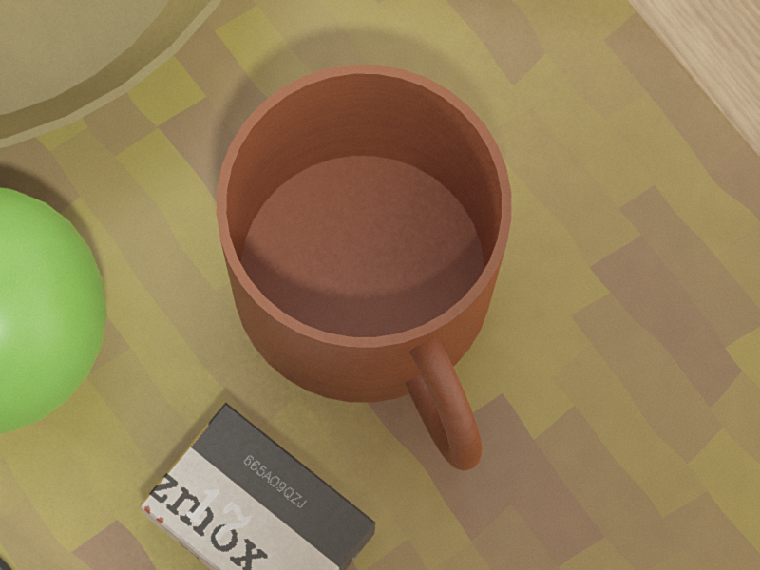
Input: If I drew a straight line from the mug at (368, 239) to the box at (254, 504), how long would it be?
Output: Around 0.104 meters.
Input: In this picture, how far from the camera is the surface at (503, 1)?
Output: Around 0.695 meters.
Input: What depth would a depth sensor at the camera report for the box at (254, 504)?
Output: Around 0.619 meters.
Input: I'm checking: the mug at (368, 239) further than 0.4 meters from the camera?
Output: Yes.
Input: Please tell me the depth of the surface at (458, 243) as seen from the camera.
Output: Around 0.668 meters.
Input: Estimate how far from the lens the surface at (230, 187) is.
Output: Around 0.597 meters.
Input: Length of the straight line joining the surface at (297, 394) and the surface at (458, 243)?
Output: Around 0.075 meters.
